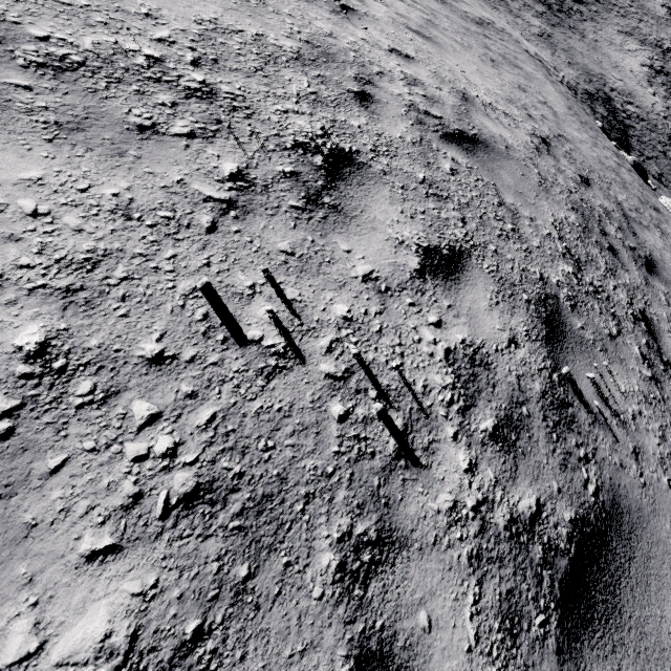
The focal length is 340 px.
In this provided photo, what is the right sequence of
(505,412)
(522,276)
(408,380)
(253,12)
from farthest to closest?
(253,12), (522,276), (505,412), (408,380)

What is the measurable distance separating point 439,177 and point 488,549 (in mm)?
2948

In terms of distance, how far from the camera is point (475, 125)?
4.45m

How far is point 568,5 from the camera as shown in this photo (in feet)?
143

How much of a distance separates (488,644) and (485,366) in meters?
1.33

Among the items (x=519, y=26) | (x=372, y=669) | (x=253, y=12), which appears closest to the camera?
(x=372, y=669)

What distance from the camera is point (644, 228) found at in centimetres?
681

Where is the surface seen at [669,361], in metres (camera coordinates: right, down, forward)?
(3.72, 0.29, 3.73)

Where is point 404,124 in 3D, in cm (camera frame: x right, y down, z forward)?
(69, -213, 338)

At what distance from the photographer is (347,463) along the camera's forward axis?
4.54 ft

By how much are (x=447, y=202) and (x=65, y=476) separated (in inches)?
122

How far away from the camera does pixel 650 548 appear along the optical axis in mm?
2012

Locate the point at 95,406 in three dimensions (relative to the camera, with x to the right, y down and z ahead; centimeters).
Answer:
(-78, 23, 109)

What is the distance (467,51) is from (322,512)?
10.1 m

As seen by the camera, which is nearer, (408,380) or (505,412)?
(408,380)

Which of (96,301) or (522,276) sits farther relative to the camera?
(522,276)

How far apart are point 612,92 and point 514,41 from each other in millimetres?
33960

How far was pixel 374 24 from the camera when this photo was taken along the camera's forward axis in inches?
199

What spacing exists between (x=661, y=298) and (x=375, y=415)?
562cm

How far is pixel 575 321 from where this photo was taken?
3.03 meters

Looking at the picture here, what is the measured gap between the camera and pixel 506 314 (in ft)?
8.27

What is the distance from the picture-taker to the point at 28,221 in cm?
128
